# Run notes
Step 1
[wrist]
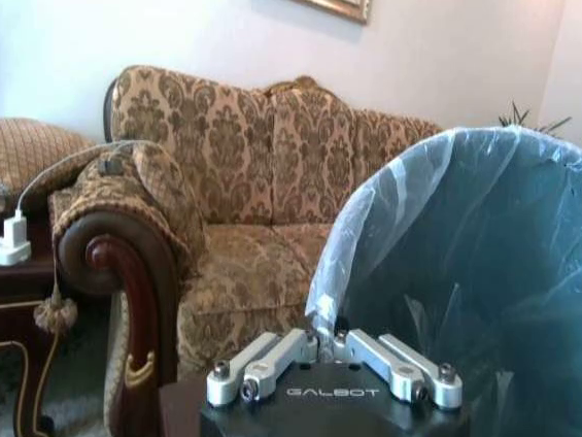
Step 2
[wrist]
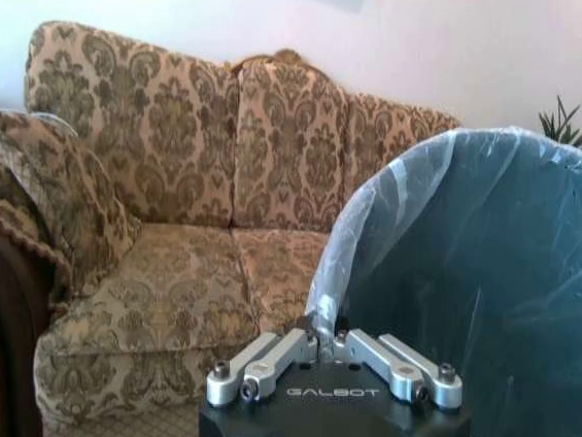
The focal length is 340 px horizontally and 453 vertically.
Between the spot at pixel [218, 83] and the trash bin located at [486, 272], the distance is 4.2 ft.
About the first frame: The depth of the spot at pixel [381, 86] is 7.6 ft.
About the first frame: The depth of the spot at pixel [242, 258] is 4.4 ft.
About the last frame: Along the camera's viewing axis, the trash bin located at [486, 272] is 0.9 ft out.
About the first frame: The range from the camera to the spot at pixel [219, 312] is 3.6 ft.
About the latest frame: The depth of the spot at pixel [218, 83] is 4.6 ft.
